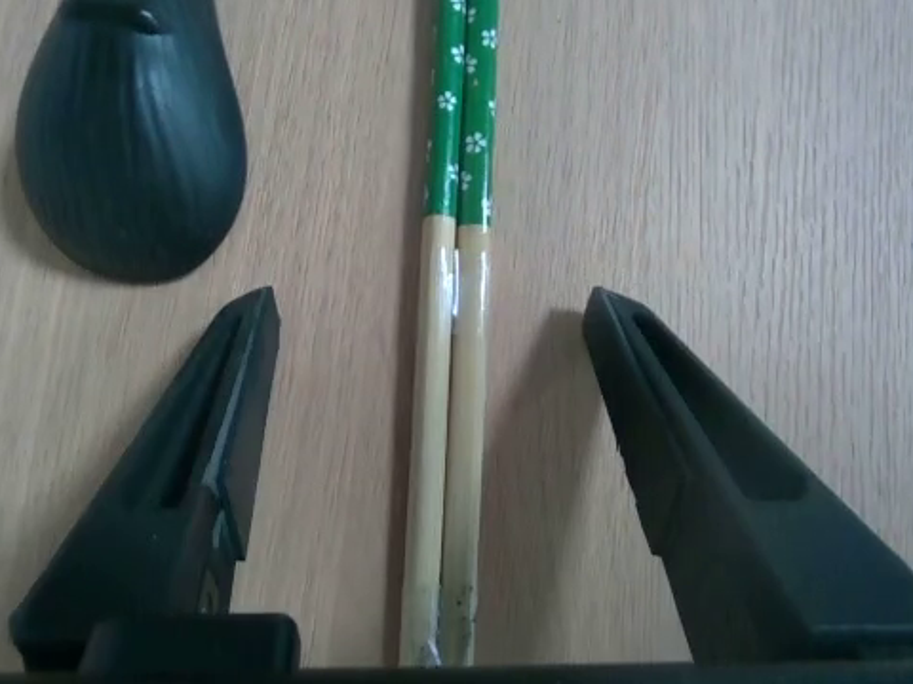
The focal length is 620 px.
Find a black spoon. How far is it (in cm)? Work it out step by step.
Position in the image: (130, 145)
Edges: (16, 141), (244, 141)
Size in pixels = 244 - 16 = 228 px
Actual size ≈ 4.0 cm
Distance from the camera = focal length × actual size / size in pixels = 620 × 4.0 / 228 = 10.9 cm
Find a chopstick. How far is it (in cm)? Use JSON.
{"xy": [430, 415], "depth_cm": 12.1}
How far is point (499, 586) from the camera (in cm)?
12.2
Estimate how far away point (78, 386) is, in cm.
12.3
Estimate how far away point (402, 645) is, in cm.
11.9
